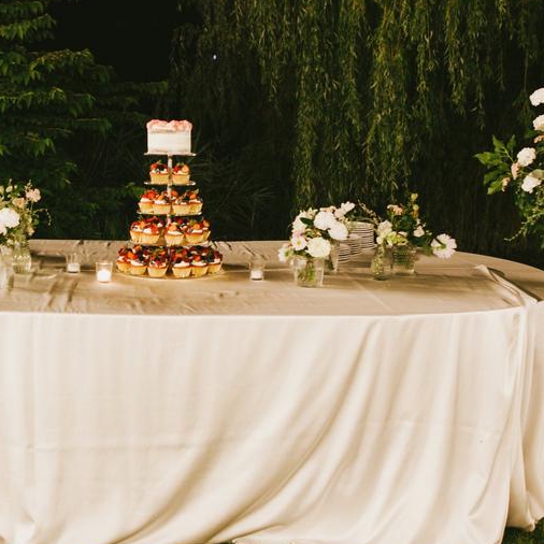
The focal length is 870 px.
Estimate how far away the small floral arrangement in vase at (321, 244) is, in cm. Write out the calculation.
Edges: (347, 202), (304, 286)
Actual size: about 34.7 cm
Size in the image = sqrt((347 - 304)^2 + (286 - 202)^2) = 94 px
Distance = focal length * actual size / size in the image = 870 * 34.7 / 94 = 321.2 cm
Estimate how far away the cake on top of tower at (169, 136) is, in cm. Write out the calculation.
Edges: (146, 138), (192, 138)
Actual size: about 17.4 cm
Size in the image = 192 - 146 = 46 px
Distance = focal length * actual size / size in the image = 870 * 17.4 / 46 = 329.1 cm
